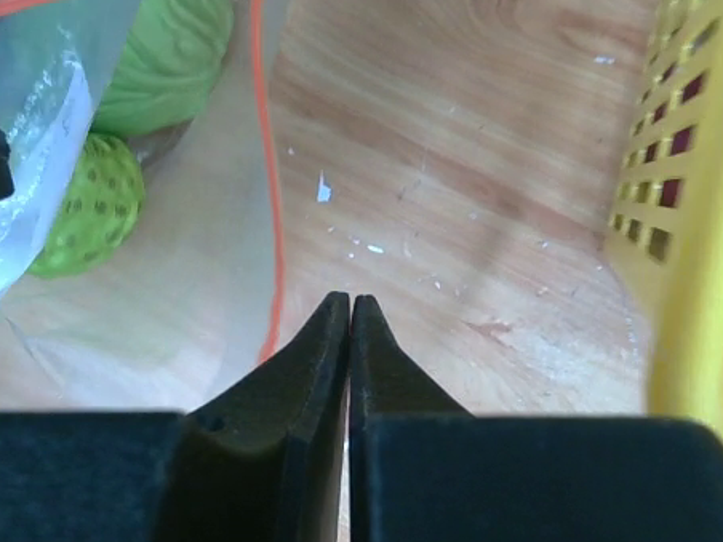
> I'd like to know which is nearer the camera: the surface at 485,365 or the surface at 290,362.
surface at 290,362
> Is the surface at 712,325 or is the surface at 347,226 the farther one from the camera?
surface at 347,226
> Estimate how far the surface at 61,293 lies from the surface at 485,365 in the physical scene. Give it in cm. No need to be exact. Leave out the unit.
25
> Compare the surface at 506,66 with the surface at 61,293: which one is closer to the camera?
surface at 506,66
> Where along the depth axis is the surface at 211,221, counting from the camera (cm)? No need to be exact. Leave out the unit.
35
